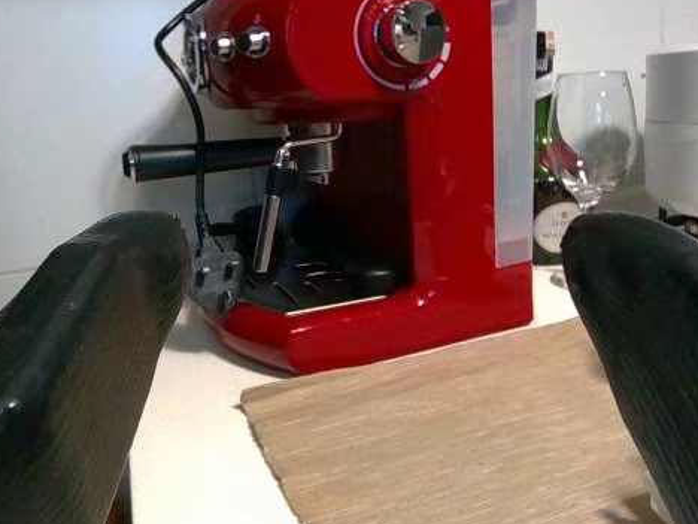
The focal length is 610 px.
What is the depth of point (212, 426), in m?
0.35
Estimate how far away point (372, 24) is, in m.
0.39
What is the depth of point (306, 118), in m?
0.43
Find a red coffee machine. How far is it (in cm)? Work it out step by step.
Pixel: (385, 245)
Edges: (201, 156), (531, 164)
Size in pixels = √((531 - 201)² + (164 - 156)²) = 330 px
True size ≈ 25.4 cm
Distance = focal length × true size / size in pixels = 610 × 25.4 / 330 = 47.0 cm
